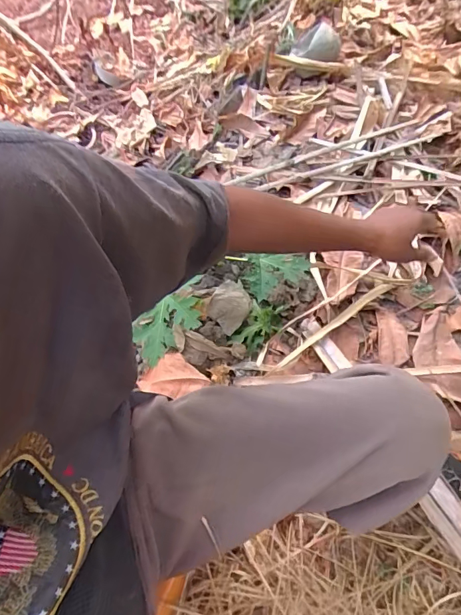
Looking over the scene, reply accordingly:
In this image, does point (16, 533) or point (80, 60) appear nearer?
point (16, 533)

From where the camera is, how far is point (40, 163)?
249 millimetres

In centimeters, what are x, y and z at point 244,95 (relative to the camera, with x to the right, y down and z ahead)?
(4.7, -70.2, 139.8)

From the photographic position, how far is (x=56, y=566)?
344mm

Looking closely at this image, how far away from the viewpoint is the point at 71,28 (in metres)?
2.106

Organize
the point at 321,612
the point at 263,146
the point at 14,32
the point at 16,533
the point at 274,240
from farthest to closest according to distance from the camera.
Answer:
1. the point at 14,32
2. the point at 263,146
3. the point at 321,612
4. the point at 274,240
5. the point at 16,533

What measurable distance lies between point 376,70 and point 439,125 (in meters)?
0.355

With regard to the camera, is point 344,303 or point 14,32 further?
point 14,32

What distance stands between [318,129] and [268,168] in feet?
0.800

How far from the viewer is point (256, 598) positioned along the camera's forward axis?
0.609m

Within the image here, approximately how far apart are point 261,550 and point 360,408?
416 mm

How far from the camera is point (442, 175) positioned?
1223 millimetres

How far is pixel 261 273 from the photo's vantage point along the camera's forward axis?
75.0 cm

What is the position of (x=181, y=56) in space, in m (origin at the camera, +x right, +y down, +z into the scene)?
(-0.235, -1.191, 2.006)

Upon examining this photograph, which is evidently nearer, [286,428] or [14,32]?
[286,428]

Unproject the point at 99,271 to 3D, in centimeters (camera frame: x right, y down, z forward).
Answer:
(-9.6, -2.6, 30.8)

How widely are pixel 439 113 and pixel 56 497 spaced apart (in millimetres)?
1524

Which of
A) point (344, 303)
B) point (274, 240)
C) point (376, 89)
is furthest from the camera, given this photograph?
point (376, 89)

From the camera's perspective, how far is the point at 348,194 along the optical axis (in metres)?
1.204

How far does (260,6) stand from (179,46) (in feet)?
1.349

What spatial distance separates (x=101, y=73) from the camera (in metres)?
1.874

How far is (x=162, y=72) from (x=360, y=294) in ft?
4.975

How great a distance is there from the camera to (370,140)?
131.0 cm
